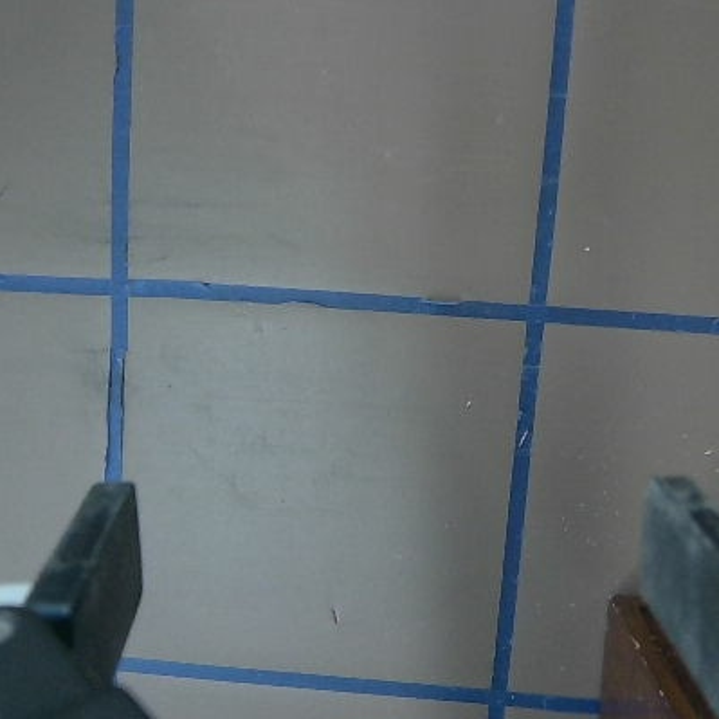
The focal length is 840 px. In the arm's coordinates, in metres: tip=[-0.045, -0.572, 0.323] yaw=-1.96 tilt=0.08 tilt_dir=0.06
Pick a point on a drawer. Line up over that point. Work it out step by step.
Drawer: pixel (640, 665)
Spot straight below the gripper: (384, 279)
Gap right in the image ≈ 0.130 m
Gap up in the image ≈ -0.195 m
Image right, in the arm's axes = (cos(yaw), sin(yaw)) = (cos(-1.96), sin(-1.96)) = (-0.379, -0.925)
Image up, in the arm's axes = (-sin(yaw), cos(yaw)) = (0.925, -0.379)
Move = gap right · image right + gap up · image up = 0.130 · (-0.379, -0.925) + (-0.195) · (0.925, -0.379) = (-0.230, -0.046) m
Goal = tip + move = (-0.045, -0.572) + (-0.230, -0.046) = (-0.275, -0.618) m
Distance to move = √((-0.230)² + (-0.046)²) = 0.235 m
Lined up before moving (within 0.02 m)? 0.235 ≥ 0.02, so no
